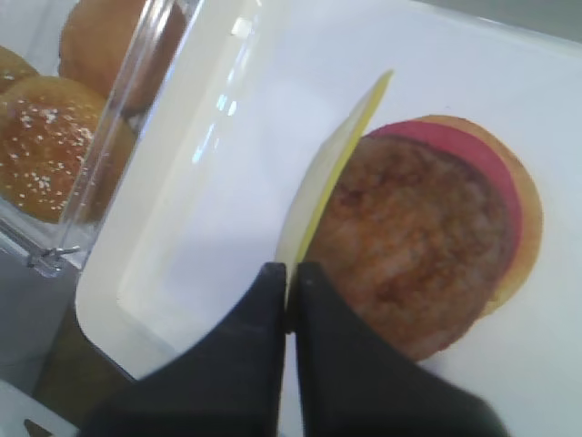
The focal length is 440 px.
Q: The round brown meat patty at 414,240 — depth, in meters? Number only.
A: 0.177
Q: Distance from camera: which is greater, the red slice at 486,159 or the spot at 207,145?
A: spot at 207,145
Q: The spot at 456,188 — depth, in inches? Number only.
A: 6.8
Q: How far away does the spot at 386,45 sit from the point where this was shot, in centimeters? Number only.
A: 23.1
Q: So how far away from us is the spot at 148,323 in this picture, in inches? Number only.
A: 10.8
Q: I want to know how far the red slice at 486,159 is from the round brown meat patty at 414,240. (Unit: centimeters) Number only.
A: 4.4
